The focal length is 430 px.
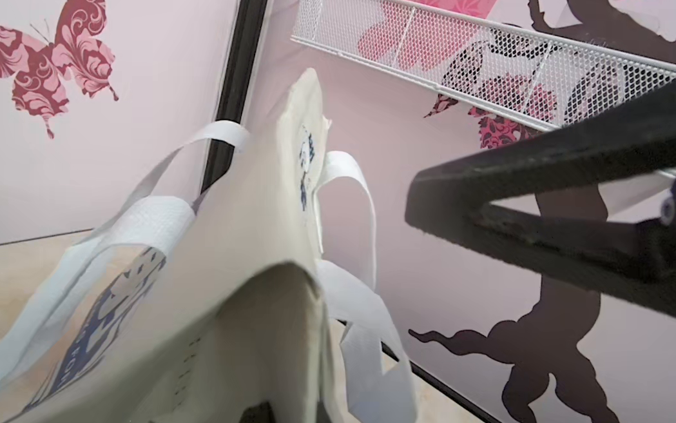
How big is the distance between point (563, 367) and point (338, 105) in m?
0.390

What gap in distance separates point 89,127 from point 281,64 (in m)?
0.289

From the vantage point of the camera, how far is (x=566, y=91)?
0.455m

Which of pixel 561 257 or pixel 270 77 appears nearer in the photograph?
pixel 561 257

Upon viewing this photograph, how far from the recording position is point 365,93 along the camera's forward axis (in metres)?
0.584

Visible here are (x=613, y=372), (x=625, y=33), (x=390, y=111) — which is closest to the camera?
(x=625, y=33)

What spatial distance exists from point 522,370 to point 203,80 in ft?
1.814

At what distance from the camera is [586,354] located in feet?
1.626

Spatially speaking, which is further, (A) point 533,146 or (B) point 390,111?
(B) point 390,111

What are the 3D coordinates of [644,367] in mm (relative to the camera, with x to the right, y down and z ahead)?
(292, 140, 475)

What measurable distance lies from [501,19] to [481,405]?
41.6 centimetres

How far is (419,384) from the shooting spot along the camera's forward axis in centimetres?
47.5

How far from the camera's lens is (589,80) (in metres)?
0.440

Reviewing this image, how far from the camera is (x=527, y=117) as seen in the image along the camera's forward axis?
0.475 metres

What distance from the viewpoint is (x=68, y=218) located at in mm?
530

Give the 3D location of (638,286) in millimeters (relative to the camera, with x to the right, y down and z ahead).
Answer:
(72, 17, 118)

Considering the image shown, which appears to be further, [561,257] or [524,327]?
[524,327]

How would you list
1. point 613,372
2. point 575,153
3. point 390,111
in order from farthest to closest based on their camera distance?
point 390,111 > point 613,372 > point 575,153

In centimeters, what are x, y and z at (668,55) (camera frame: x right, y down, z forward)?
(29.6, -13.5, 43.2)

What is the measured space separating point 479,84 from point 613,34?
4.84 inches

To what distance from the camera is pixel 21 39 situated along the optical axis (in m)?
0.411

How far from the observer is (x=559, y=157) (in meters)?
0.094

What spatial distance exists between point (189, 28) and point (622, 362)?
63.1cm
